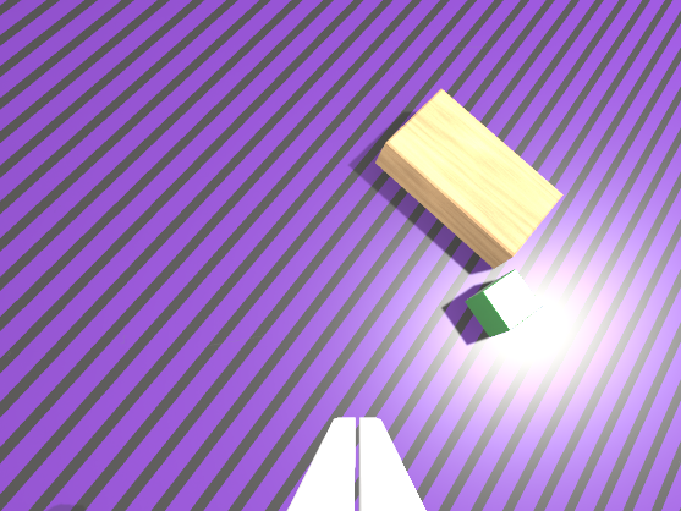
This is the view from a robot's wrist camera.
* **the block at (468, 179) range from camera:** 27 cm
* **point (493, 144) depth:** 28 cm
* **point (159, 43) depth (from camera):** 29 cm
* **greater camera distance (point (175, 454), point (494, 368)):** point (494, 368)
* **range to the cube at (503, 303):** 25 cm
